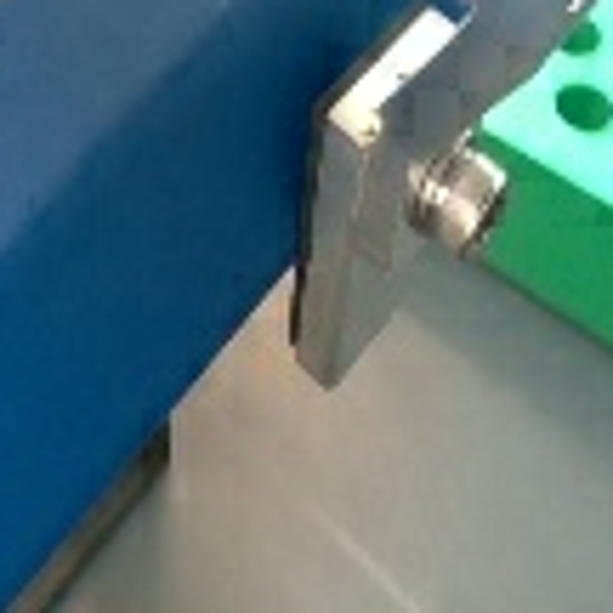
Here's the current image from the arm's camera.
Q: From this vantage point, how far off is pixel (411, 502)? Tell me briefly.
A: Pixel (411, 502) lies at roughly 32.1 cm from the camera.
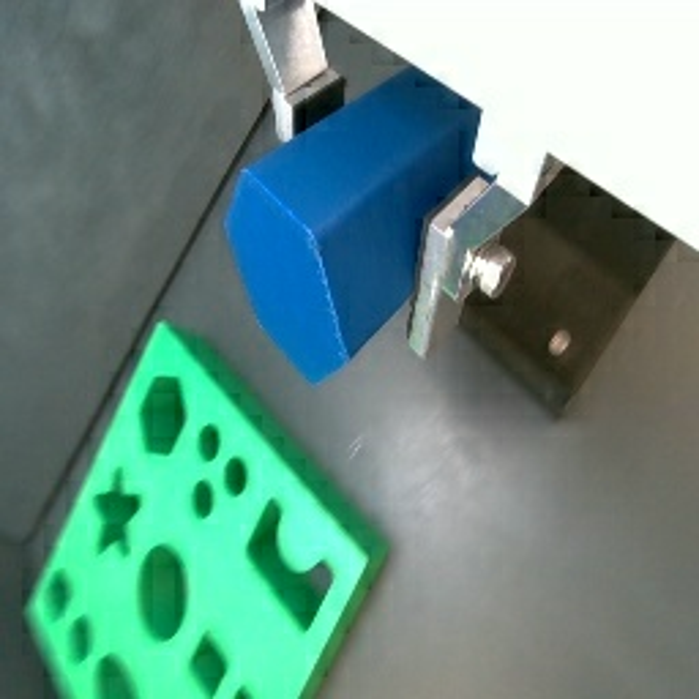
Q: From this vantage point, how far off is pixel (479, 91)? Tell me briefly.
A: Pixel (479, 91) lies at roughly 7.9 cm from the camera.
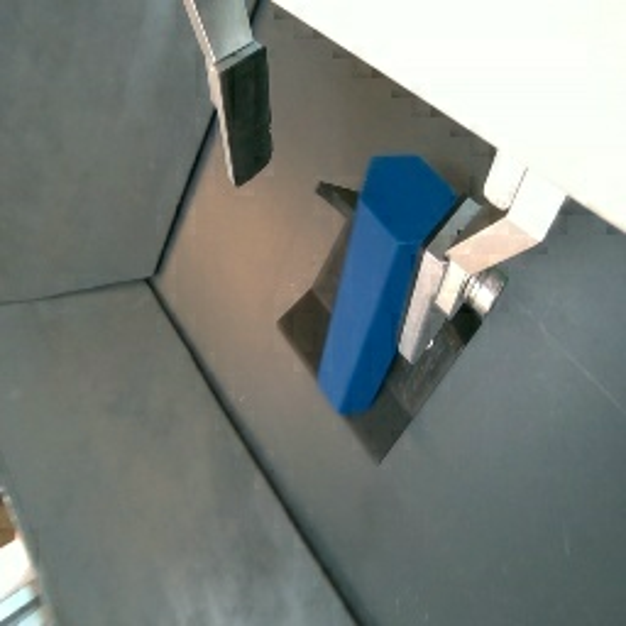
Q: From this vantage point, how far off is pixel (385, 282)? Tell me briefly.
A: Pixel (385, 282) lies at roughly 19.0 cm from the camera.
